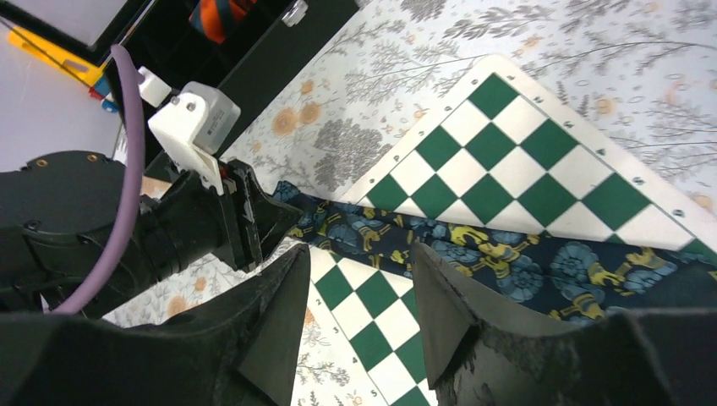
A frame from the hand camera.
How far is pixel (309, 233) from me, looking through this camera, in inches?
16.8 in
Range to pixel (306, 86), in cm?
48.1 cm
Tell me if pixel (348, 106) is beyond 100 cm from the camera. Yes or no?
no
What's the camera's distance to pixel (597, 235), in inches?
12.1 in
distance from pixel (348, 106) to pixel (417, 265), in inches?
13.5 in
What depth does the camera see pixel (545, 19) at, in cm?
35.9 cm
